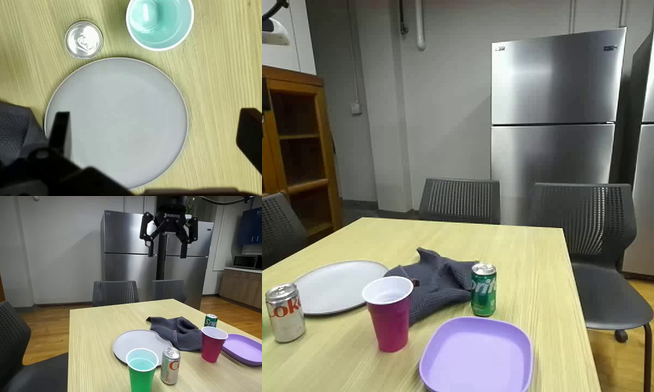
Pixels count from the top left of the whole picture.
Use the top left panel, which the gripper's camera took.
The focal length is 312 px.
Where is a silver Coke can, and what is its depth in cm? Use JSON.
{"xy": [83, 40], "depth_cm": 44.3}
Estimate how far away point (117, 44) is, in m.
0.554
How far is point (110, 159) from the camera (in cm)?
60.1
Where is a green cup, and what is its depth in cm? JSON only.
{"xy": [159, 16], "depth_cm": 53.8}
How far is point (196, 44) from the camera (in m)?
0.557
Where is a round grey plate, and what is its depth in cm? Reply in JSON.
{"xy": [123, 120], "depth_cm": 58.5}
